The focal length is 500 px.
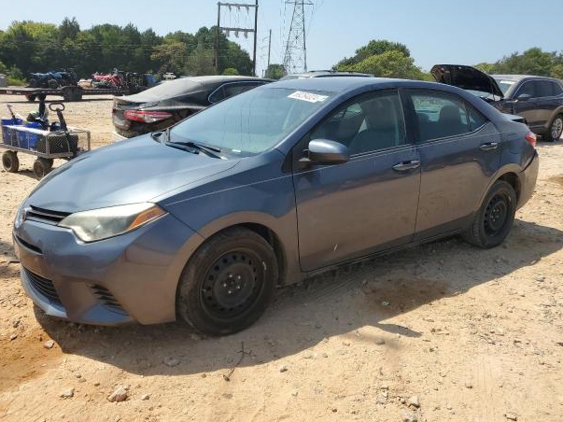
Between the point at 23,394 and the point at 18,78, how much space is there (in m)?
57.0

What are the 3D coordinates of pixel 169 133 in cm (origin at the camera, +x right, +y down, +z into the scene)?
(-93, -64, 413)

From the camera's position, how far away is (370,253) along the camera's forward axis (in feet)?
13.0

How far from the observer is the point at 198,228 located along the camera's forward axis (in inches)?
115

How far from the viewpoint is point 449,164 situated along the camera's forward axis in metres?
4.28

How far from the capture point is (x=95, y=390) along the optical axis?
2.69 m

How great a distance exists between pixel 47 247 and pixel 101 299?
0.43 meters

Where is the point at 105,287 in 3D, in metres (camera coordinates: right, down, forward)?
(-1.00, 0.43, 2.82)

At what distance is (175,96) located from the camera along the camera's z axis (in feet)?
26.3

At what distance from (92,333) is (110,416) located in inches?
32.2

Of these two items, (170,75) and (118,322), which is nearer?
(118,322)

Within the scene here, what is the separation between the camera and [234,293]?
3207mm

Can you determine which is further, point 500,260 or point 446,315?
point 500,260

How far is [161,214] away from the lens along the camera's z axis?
2.85 metres

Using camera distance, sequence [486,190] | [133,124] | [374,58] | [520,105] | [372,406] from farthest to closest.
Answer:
[374,58] > [520,105] > [133,124] > [486,190] > [372,406]

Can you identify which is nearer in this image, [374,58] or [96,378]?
[96,378]

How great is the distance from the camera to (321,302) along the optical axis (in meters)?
3.80

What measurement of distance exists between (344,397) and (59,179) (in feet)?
7.75

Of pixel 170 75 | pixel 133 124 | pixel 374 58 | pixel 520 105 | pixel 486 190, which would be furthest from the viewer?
pixel 374 58

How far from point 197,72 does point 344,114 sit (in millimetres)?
76467

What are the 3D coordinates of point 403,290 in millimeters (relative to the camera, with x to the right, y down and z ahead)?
(989, 645, 4046)

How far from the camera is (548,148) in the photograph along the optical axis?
40.2ft

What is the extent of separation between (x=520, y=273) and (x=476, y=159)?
3.63 feet
